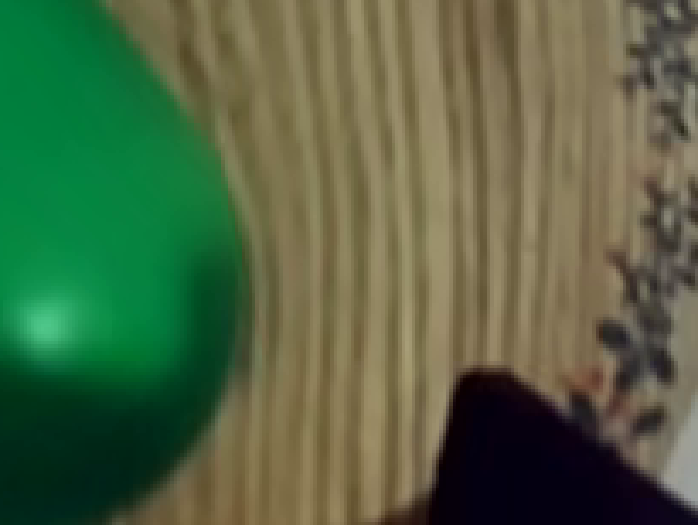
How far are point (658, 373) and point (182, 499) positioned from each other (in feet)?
0.30

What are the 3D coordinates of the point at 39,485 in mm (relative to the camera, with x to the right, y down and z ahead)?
(-34, 26, 145)

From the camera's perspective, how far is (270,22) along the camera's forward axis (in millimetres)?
207

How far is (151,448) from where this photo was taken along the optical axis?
0.15 metres

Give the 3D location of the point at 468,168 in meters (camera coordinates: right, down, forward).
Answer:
(0.021, -0.016, 0.226)

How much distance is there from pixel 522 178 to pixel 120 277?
0.11m

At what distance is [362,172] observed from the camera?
219 mm

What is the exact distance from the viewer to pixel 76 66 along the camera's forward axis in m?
0.14

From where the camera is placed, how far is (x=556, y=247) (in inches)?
9.24

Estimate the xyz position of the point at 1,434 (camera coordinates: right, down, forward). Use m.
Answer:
(-0.038, 0.019, 0.140)

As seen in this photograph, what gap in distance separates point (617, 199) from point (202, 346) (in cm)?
11.0

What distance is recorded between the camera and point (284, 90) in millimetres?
210

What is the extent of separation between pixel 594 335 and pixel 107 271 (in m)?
0.12

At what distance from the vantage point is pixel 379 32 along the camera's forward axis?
215mm

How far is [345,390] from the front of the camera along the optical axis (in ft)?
0.74

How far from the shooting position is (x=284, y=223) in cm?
21.5

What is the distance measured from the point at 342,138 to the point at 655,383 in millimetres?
80

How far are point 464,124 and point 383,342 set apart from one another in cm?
4.0
